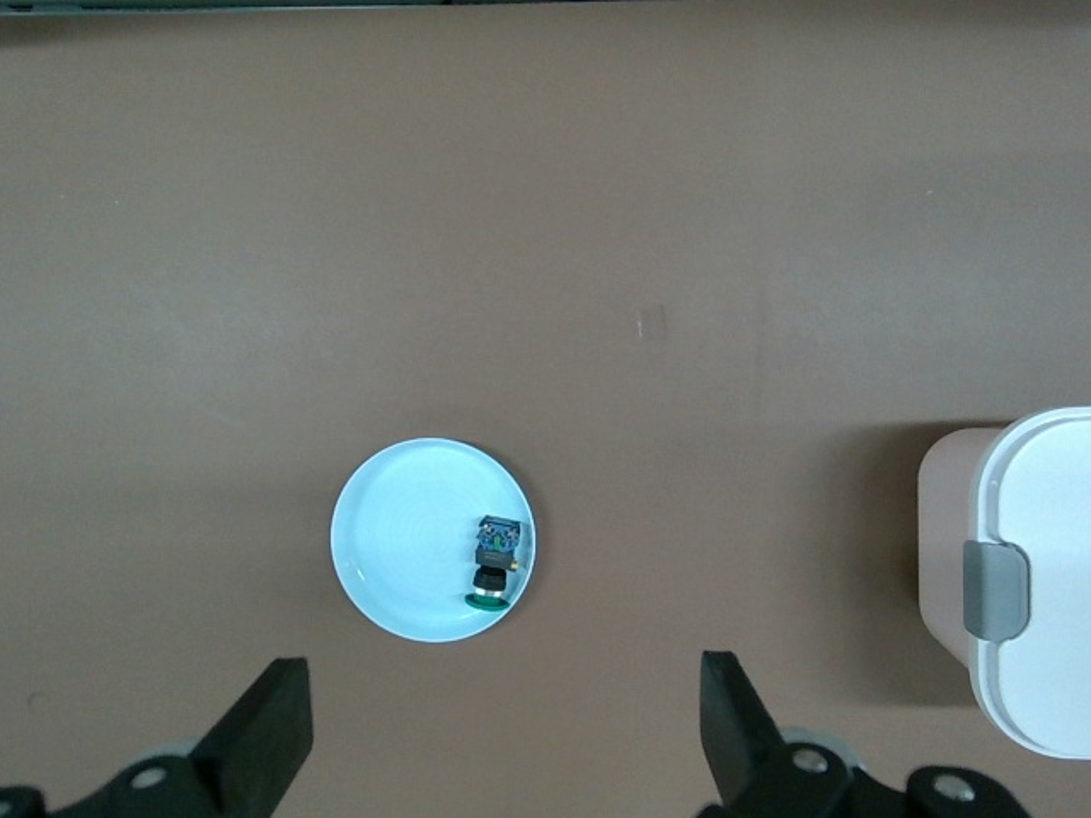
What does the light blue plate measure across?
18 centimetres

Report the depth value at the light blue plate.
60 centimetres

